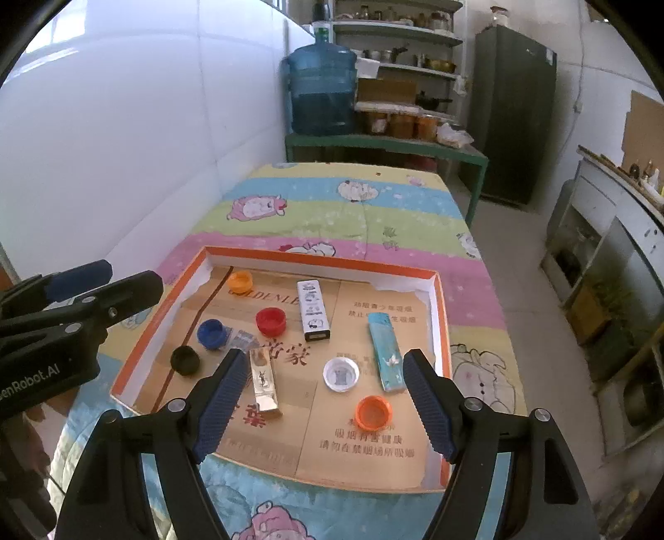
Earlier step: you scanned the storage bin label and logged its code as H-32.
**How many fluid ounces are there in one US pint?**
16 fluid ounces

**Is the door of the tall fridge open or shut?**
Shut

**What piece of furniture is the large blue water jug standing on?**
A green table

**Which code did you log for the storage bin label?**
H-32

**Work out how far the dark fridge @ (514, 111) is from the camera's viewpoint. (Unit: cm)**
About 114.1 cm.

**Can you estimate how far the shallow orange-rimmed cardboard tray @ (323, 263) is from point (338, 290)? (Unit: cm)**
About 3.6 cm.

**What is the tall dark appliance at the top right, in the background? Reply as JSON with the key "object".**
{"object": "fridge"}

